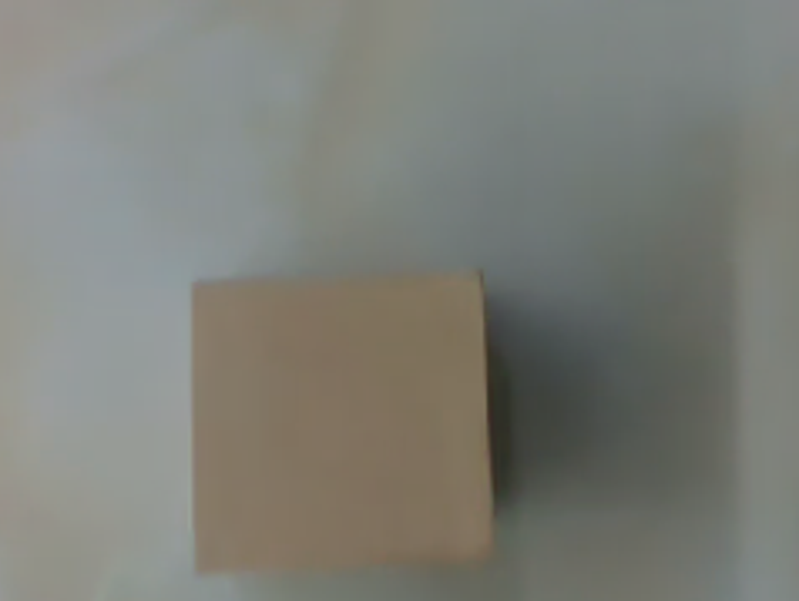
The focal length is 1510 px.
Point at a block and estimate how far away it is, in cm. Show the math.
Position in the image: (347, 424)
Edges: (193, 423), (498, 423)
Span in the image = 498 - 193 = 305 px
Real span ~ 6.0 cm
Distance from the camera = focal length * real span / span in the image = 1510 * 6.0 / 305 = 29.7 cm
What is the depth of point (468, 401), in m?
0.302
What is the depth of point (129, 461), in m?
0.355
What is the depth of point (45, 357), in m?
0.355
